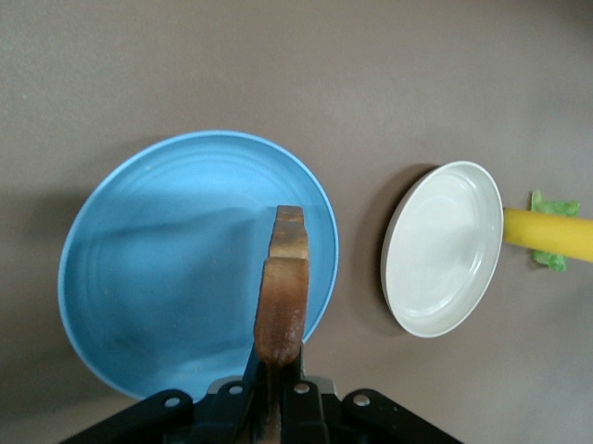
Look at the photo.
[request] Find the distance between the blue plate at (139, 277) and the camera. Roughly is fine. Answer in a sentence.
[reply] The estimated depth of the blue plate at (139, 277) from the camera is 0.24 metres.
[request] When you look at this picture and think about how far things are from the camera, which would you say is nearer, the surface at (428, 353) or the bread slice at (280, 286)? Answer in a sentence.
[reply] Between the surface at (428, 353) and the bread slice at (280, 286), the one closer to the camera is the bread slice at (280, 286).
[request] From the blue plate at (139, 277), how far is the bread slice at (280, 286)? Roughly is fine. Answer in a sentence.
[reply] The Euclidean distance from the blue plate at (139, 277) to the bread slice at (280, 286) measures 0.14 metres.
